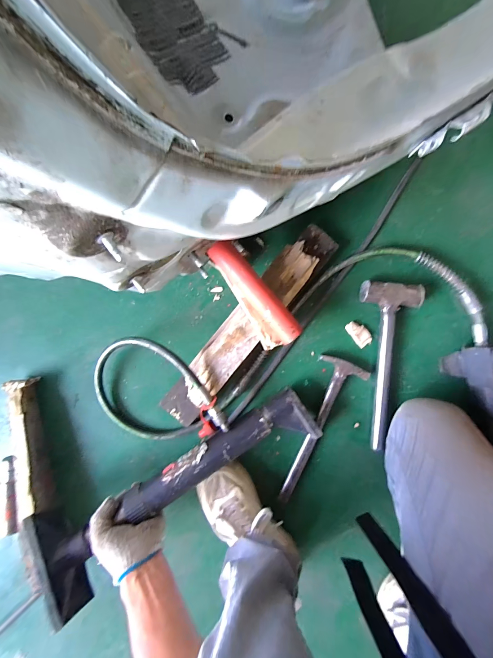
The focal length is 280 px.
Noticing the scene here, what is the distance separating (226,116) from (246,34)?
160 mm

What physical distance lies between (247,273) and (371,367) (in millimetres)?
328

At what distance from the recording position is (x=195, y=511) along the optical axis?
0.594 metres

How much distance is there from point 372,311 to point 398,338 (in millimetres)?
74

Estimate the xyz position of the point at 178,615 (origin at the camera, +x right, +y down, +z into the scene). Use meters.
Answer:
(-0.089, 0.377, 0.370)

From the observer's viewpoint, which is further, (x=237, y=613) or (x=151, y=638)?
(x=151, y=638)

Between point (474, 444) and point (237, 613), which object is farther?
point (474, 444)

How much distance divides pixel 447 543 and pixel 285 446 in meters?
0.273

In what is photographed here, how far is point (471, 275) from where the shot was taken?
561 millimetres

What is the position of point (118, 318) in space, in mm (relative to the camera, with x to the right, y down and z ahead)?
(-266, -21, 582)

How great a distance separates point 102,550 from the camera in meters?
0.416

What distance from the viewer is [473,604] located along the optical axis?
32.2 cm

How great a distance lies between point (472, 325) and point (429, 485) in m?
0.307

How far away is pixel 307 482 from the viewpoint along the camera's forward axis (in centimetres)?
56.2

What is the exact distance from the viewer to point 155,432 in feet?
1.866

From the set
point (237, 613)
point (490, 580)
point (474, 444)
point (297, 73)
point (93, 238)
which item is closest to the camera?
point (93, 238)

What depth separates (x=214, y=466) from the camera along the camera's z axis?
1.587 feet

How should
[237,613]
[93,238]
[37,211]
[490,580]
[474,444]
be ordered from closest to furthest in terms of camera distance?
[37,211] → [93,238] → [237,613] → [490,580] → [474,444]

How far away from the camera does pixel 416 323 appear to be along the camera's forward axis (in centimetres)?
55.7

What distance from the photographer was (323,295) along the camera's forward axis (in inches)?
22.15

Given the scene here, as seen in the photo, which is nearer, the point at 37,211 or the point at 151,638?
the point at 37,211

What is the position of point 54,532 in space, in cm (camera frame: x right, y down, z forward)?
(-31.9, 33.7, 46.4)
